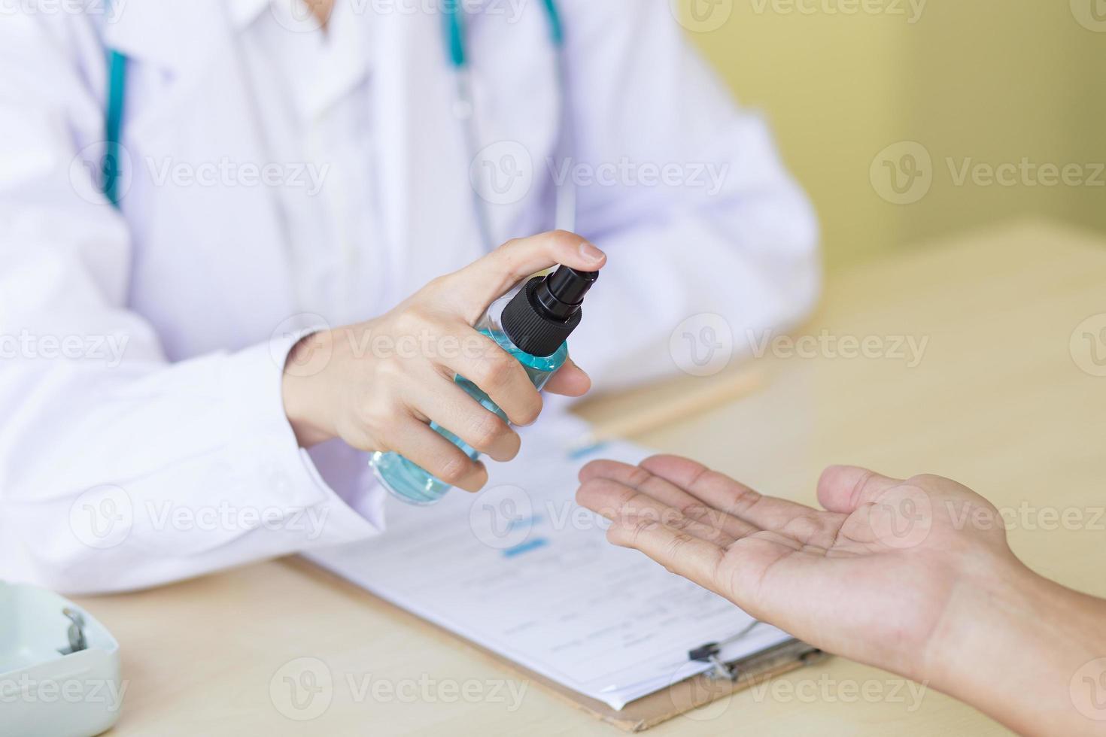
The breadth of the black pump nozzle at 548,310 is about 27 mm.
The clear plastic bottle at 524,341 is roughly 37 mm across.
The distance between the lens and the clear plastic bottle at 524,341 is 735 mm.
The estimate for the length of the clear plastic bottle at 524,341 is 120 mm.
The black pump nozzle at 548,310 appears at a camera distance of 725 mm.
